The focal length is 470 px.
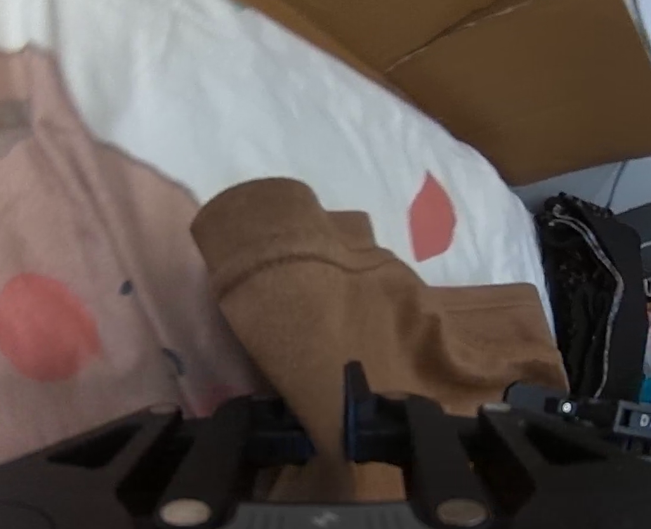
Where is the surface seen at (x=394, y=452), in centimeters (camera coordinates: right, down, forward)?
(1.5, 4.2, 9.8)

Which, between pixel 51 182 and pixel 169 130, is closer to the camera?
pixel 51 182

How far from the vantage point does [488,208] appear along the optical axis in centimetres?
40.3

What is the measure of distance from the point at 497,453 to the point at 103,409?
0.121m

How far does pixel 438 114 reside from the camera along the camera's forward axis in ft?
1.378

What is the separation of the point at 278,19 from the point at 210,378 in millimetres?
252

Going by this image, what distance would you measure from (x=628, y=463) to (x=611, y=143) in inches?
17.52

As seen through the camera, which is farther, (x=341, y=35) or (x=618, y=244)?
(x=618, y=244)

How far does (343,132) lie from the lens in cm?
28.5

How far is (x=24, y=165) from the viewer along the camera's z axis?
0.445 ft

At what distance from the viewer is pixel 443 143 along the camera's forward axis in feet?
1.247

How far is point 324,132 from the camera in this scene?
27.1 cm

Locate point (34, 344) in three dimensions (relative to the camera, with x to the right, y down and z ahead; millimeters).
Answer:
(-92, 25, 127)

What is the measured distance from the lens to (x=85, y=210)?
0.486ft

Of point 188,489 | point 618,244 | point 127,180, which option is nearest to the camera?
point 188,489

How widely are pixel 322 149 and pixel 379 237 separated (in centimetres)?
6.3

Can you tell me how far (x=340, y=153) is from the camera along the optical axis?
0.911 ft
